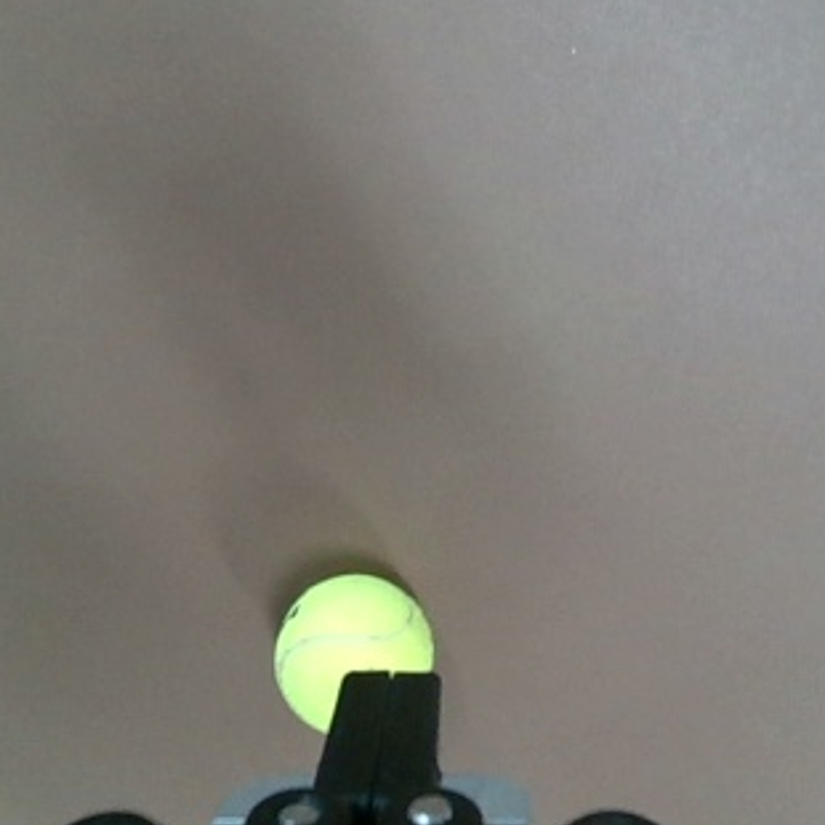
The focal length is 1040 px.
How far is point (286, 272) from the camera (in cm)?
42.7
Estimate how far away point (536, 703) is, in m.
0.469
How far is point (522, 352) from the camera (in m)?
0.429
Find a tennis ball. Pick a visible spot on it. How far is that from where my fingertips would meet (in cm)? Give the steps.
Where the fingertips would meet: pixel (388, 731), depth ≈ 16.4 cm
Tennis ball: pixel (347, 624), depth ≈ 41.3 cm
Ahead = object depth − fingertip depth = 41.3 − 16.4 = 24.9 cm
Right of the fingertips ≈ -3.2 cm
Down from the fingertips ≈ 5.1 cm
Total distance = √(ahead² + right² + down²) = √(24.9² + (-3.2)² + 5.1²) = 25.6 cm
